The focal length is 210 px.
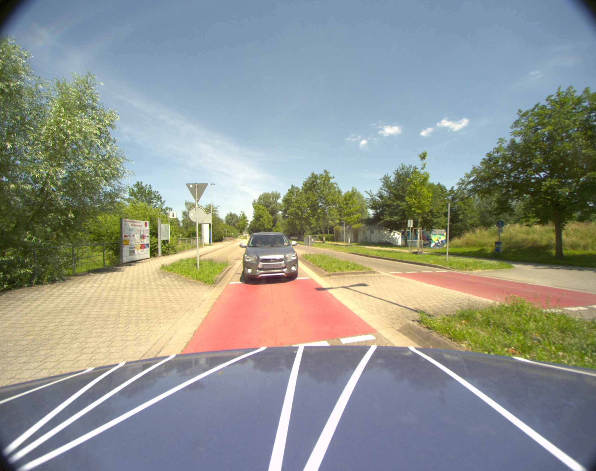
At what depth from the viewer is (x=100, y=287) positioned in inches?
256

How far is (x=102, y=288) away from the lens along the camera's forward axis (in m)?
6.42

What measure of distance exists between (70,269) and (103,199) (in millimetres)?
2697

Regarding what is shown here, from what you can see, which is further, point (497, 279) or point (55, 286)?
point (497, 279)

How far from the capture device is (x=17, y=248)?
5.65 m

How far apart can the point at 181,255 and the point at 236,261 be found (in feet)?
15.2

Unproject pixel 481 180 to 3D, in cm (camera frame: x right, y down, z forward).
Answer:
(1317, -392, 1509)

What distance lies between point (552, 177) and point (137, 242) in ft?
75.5

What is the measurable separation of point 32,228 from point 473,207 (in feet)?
225

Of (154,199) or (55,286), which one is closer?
(55,286)

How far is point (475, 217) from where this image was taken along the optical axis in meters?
51.6

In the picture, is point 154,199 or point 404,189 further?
point 154,199

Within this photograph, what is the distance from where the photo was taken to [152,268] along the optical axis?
385 inches

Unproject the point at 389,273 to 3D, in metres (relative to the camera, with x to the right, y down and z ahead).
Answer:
(3.73, 1.55, 8.62)

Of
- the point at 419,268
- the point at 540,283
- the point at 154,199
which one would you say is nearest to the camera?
the point at 540,283

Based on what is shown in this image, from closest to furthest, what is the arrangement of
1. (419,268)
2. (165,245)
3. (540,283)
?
(540,283)
(419,268)
(165,245)

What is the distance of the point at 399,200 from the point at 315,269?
82.8 feet

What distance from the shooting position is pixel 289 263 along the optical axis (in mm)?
6684

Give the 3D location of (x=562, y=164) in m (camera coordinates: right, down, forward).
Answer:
(14.69, -3.92, 11.63)

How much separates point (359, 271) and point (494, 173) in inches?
513

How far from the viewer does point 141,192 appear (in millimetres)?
48373

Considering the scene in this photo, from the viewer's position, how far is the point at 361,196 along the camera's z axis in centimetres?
6359

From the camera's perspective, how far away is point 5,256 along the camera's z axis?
5469mm
